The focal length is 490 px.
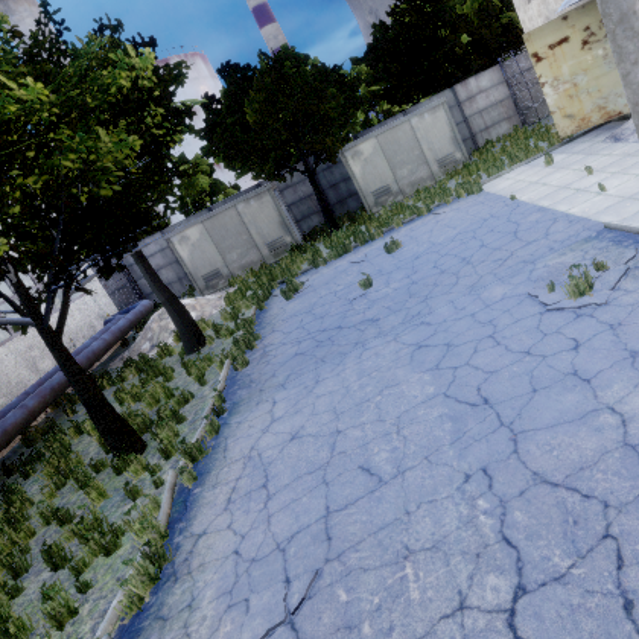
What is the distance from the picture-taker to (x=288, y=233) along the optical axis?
23.1 meters

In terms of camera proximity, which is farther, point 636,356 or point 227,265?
point 227,265

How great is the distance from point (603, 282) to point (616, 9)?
399cm

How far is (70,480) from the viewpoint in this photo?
11.5m

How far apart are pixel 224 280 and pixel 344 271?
9.67 metres

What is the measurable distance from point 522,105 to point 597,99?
1041cm

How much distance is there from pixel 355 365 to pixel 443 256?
4.69m

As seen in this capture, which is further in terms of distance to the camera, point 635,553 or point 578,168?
point 578,168

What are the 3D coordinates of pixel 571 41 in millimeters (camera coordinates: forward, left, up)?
(14260, -8363, 9212)

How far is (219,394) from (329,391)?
117 inches

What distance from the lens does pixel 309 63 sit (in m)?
27.5

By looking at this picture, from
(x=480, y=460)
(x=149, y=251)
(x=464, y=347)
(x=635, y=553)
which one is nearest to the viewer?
(x=635, y=553)

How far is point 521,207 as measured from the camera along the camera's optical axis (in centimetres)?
1270

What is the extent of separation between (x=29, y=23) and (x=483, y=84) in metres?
65.8

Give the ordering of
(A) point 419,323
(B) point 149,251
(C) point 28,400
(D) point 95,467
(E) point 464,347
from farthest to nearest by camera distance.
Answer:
(B) point 149,251 → (C) point 28,400 → (D) point 95,467 → (A) point 419,323 → (E) point 464,347

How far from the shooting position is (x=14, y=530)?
33.1 feet

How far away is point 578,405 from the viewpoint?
5.40 metres

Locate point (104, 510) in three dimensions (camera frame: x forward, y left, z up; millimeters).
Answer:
(9337, 3596, -3160)

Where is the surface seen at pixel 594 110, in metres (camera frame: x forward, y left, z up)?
(14.99, -9.45, 7.18)

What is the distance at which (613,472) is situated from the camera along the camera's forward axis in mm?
4479

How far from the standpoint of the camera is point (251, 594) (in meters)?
5.66

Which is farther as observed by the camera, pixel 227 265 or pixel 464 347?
pixel 227 265

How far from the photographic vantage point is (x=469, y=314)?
872cm
